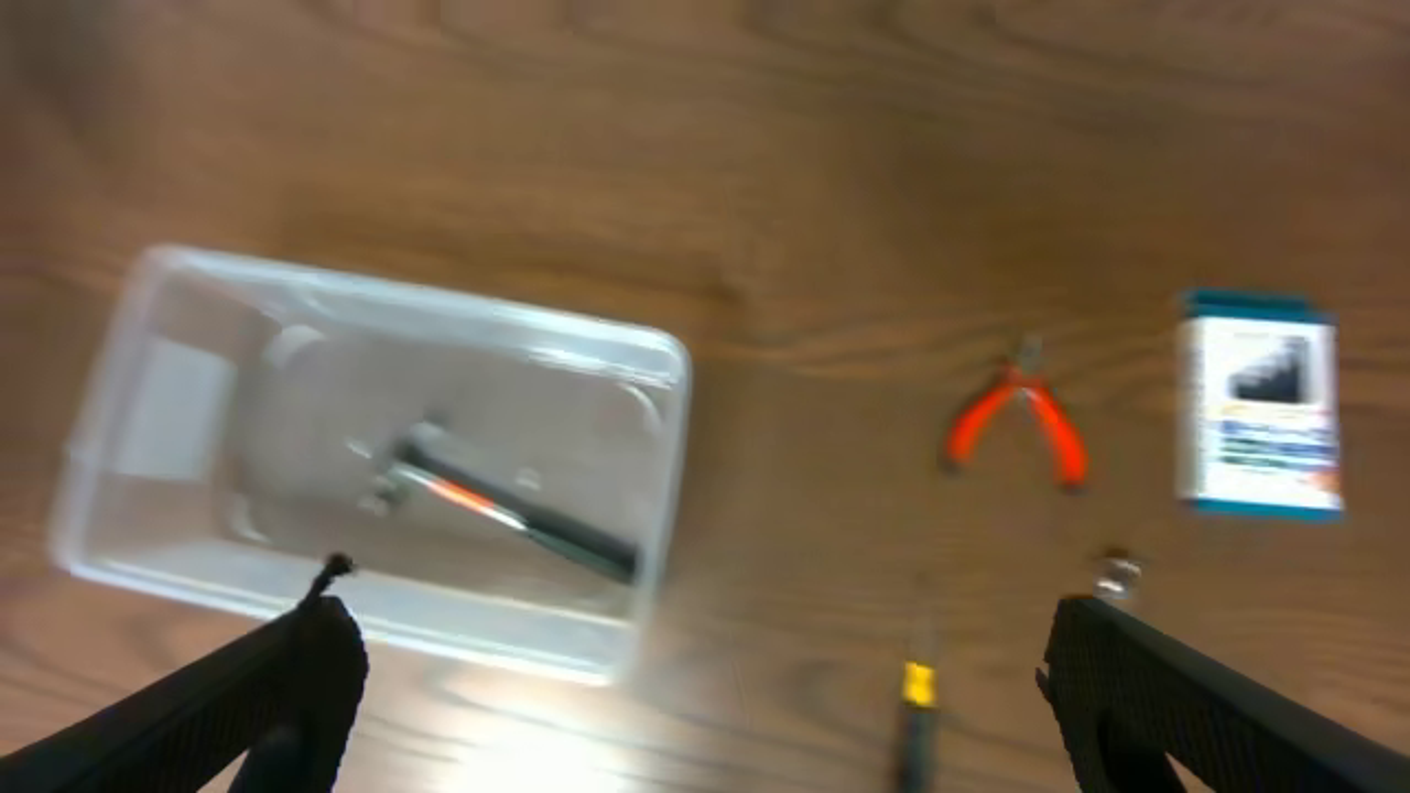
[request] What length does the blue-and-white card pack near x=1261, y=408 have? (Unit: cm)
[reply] around 14.2 cm
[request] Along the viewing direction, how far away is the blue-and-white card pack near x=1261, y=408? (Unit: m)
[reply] around 0.439 m
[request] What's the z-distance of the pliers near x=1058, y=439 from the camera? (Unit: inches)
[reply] around 18.0 in
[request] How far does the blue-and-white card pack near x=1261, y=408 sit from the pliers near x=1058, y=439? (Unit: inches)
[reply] around 4.8 in
